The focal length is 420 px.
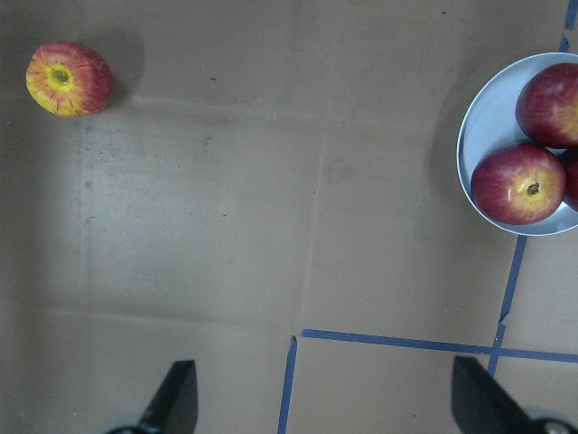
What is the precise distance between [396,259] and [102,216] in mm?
325

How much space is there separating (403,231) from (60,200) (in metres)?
0.373

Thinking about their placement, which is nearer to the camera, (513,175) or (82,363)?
(513,175)

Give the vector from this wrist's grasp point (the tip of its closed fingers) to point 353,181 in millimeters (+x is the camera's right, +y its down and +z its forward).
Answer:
(52, -95, 287)

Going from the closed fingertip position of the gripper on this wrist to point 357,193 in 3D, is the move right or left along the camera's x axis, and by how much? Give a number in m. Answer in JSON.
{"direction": "right", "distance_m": 0.057}

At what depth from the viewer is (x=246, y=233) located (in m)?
0.458

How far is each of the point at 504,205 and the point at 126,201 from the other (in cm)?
38.1

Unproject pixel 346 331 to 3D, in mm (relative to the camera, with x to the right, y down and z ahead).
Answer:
(60, 135, 482)

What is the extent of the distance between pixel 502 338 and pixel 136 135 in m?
0.469

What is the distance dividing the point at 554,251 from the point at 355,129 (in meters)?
0.262

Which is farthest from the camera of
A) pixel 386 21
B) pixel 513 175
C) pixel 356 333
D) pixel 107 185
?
pixel 356 333

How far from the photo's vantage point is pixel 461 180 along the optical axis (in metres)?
0.427

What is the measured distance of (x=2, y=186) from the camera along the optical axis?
445 mm

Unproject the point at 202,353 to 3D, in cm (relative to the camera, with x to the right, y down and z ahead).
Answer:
(-10.7, 16.3, 48.7)

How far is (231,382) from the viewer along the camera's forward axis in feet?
1.623

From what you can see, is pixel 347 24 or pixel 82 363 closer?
pixel 347 24

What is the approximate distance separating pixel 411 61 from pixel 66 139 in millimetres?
365

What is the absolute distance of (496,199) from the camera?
0.393 metres

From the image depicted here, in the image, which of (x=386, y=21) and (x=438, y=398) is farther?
(x=438, y=398)

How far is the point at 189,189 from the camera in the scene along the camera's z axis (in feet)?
1.468

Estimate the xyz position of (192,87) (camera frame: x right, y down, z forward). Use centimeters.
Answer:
(-10.4, -12.9, 42.6)

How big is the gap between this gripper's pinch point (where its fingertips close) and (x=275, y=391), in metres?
0.371

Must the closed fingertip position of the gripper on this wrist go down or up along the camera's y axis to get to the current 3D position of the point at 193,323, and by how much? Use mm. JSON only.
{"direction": "down", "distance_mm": 65}

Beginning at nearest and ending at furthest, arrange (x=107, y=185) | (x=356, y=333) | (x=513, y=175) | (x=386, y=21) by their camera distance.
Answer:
(x=513, y=175) → (x=386, y=21) → (x=107, y=185) → (x=356, y=333)

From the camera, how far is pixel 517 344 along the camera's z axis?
48.7 centimetres

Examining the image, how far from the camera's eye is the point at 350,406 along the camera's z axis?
50.2cm

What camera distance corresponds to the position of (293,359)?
489 millimetres
